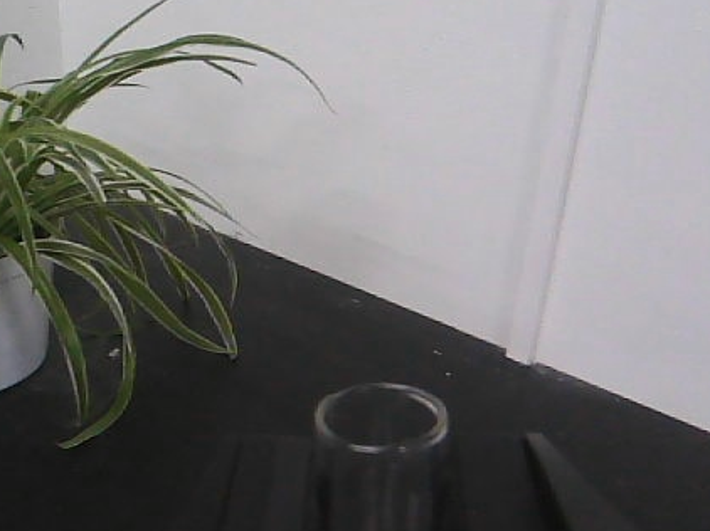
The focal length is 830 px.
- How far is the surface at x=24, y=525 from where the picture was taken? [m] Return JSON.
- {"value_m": 0.568}
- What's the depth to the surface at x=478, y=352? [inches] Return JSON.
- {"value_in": 33.2}
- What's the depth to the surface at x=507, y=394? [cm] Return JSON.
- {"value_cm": 77.5}
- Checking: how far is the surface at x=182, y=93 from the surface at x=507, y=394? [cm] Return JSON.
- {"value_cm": 55.3}
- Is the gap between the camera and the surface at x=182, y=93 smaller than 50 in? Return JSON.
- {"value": true}
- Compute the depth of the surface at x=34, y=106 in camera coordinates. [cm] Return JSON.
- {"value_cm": 67.6}
